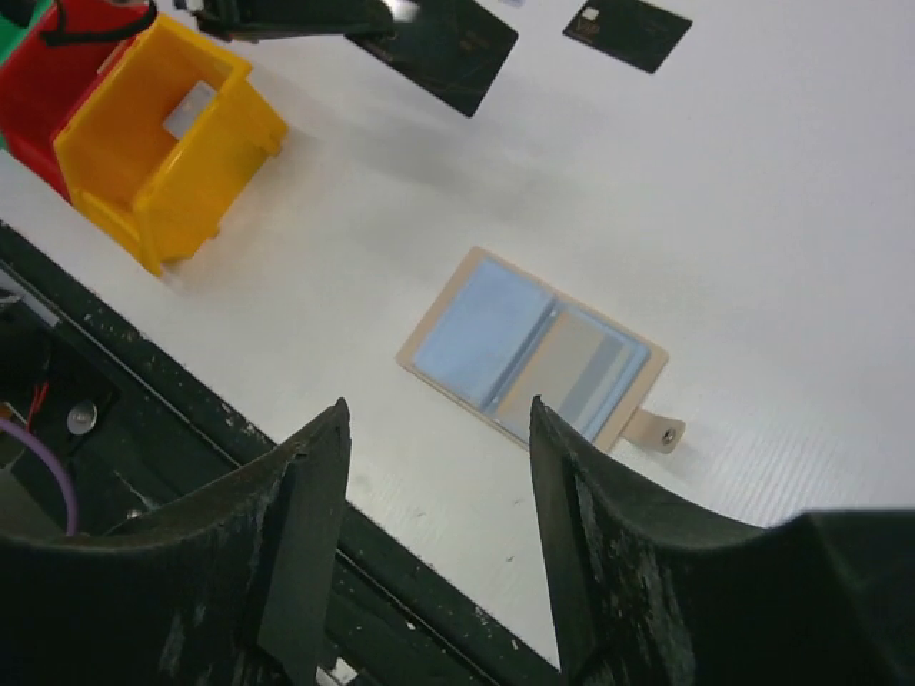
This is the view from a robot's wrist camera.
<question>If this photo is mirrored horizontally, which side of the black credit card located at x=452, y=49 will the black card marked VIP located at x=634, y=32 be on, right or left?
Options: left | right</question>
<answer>left</answer>
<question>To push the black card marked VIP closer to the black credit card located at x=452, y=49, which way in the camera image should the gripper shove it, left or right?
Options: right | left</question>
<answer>left</answer>
